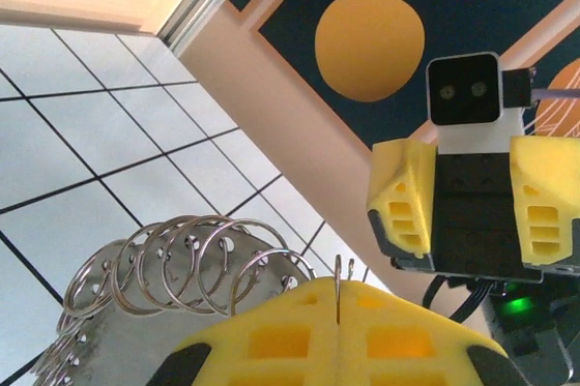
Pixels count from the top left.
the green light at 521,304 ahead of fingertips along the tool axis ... 137 mm.
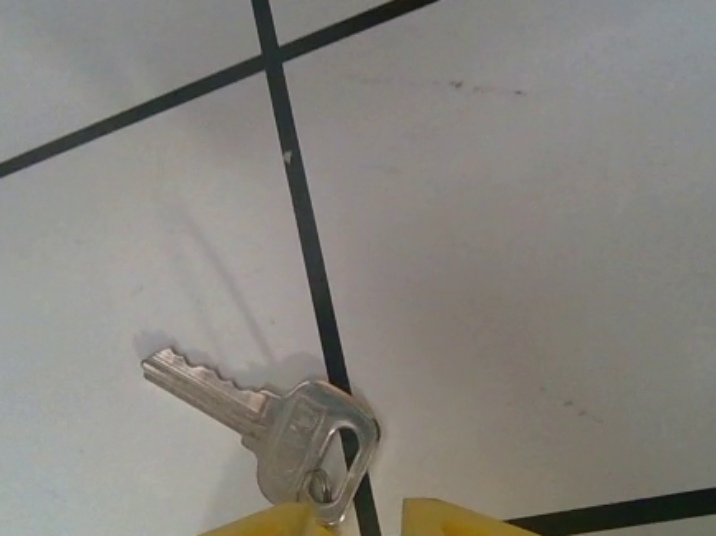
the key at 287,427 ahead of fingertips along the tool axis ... 32 mm.
